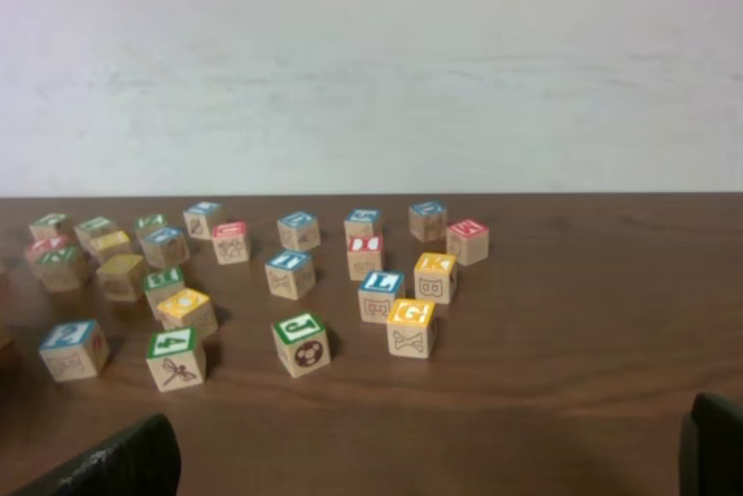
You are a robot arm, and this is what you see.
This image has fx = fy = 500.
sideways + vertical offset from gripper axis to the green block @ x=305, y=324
You'd move 3.2 inches to the left and 4.4 inches down.
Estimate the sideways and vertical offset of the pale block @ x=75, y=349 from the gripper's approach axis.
The alignment correction needed for the pale block @ x=75, y=349 in the gripper's own frame is 9.4 inches to the left and 4.9 inches down.
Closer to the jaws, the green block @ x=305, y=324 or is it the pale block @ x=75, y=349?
That's the green block.
